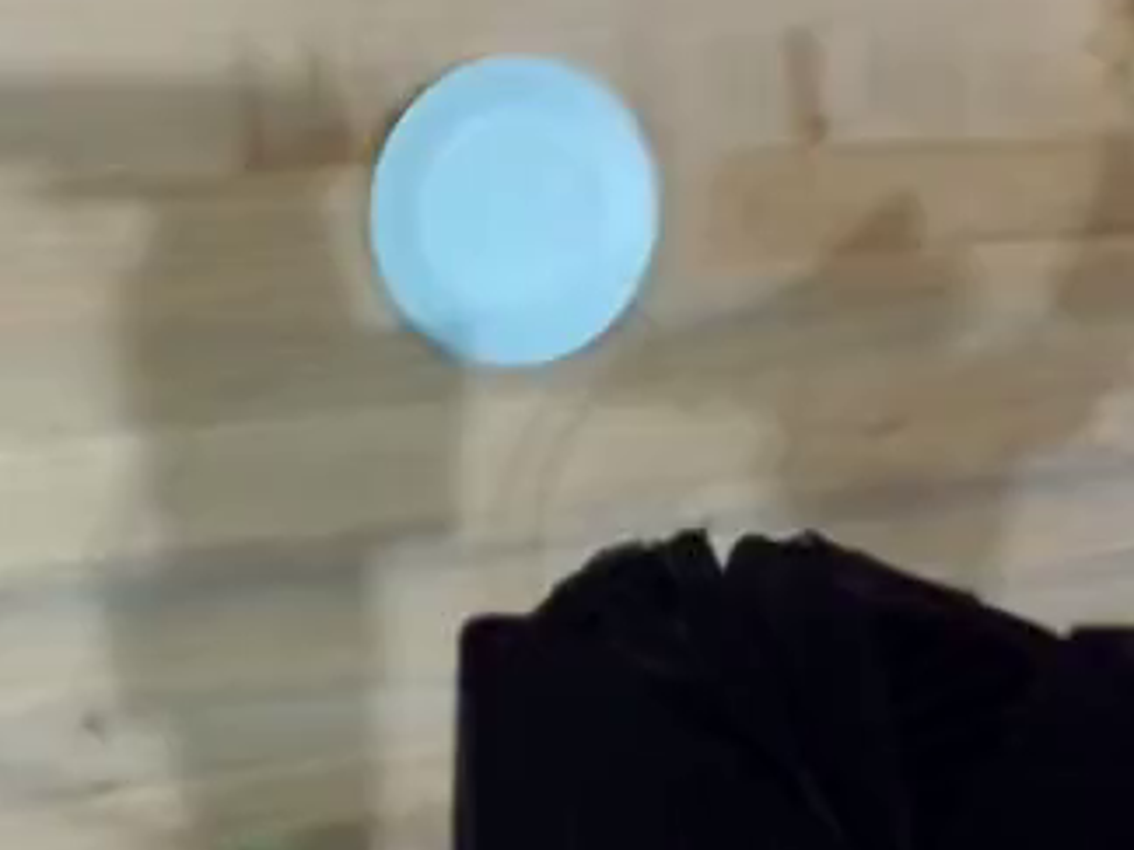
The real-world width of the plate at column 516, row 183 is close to 0.113 metres.
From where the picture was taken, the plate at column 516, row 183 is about 0.490 metres away.
